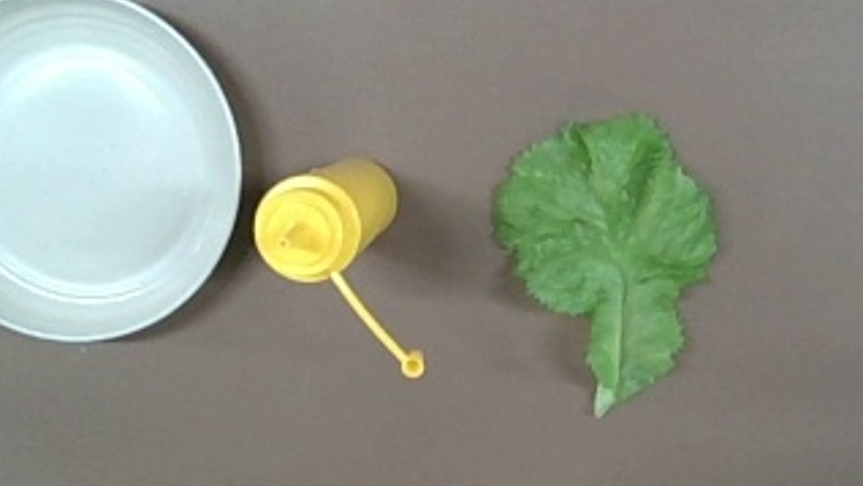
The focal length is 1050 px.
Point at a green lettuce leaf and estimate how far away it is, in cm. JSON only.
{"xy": [603, 223], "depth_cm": 58.7}
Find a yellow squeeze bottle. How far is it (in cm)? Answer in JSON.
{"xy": [321, 215], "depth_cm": 45.2}
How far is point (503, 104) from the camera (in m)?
0.595
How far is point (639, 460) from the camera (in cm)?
62.0
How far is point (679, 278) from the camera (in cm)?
59.5
